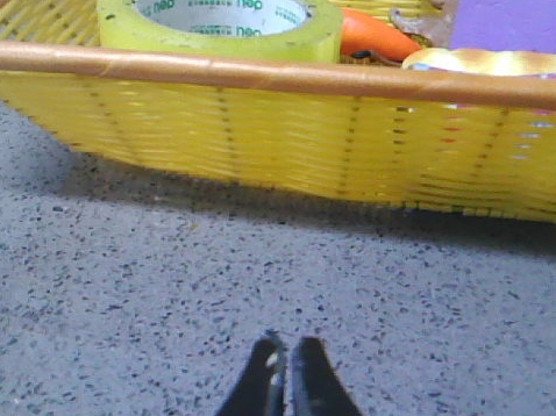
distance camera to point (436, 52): 286 mm.
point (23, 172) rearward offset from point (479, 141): 64 mm.
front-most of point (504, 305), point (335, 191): Point (504, 305).
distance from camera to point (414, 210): 240 mm.
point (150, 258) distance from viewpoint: 208 mm.
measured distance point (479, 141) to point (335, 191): 62 mm.
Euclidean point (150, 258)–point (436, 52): 176 mm.
